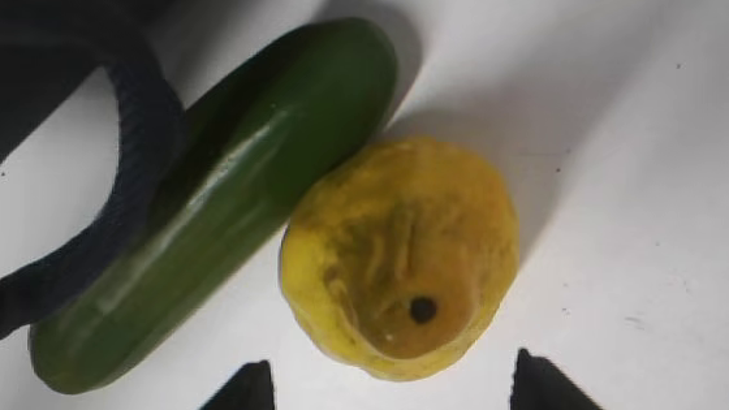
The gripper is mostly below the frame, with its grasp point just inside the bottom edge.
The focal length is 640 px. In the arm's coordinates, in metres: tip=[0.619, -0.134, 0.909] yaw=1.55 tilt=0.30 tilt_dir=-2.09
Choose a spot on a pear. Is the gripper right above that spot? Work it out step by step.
Pear: pixel (402, 254)
Where the gripper would land: (426, 328)
Offset right in the image ≈ -0.008 m
Offset up in the image ≈ 0.016 m
Image right, in the arm's axes = (cos(yaw), sin(yaw)) = (cos(1.55), sin(1.55)) = (0.021, 1.000)
Image up, in the arm's axes = (-sin(yaw), cos(yaw)) = (-1.000, 0.021)
Move = offset right × image right + offset up × image up = -0.008 × (0.021, 1.000) + 0.016 × (-1.000, 0.021) = (-0.016, -0.008) m
Goal = tip + move = (0.619, -0.134) + (-0.016, -0.008) = (0.603, -0.142) m
Distance to move = √((-0.016)² + (-0.008)²) = 0.018 m
Lined up (within 0.02 m)? 0.018 < 0.02, so yes
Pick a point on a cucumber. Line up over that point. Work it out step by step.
Cucumber: pixel (218, 197)
Where the gripper would land: (426, 328)
Offset right in the image ≈ -0.070 m
Offset up in the image ≈ 0.023 m
Image right, in the arm's axes = (cos(yaw), sin(yaw)) = (cos(1.55), sin(1.55)) = (0.021, 1.000)
Image up, in the arm's axes = (-sin(yaw), cos(yaw)) = (-1.000, 0.021)
Move = offset right × image right + offset up × image up = -0.070 × (0.021, 1.000) + 0.023 × (-1.000, 0.021) = (-0.024, -0.070) m
Goal = tip + move = (0.619, -0.134) + (-0.024, -0.070) = (0.595, -0.204) m
Distance to move = √((-0.024)² + (-0.070)²) = 0.074 m
Already lined up (within 0.02 m)? 0.074 ≥ 0.02, so no
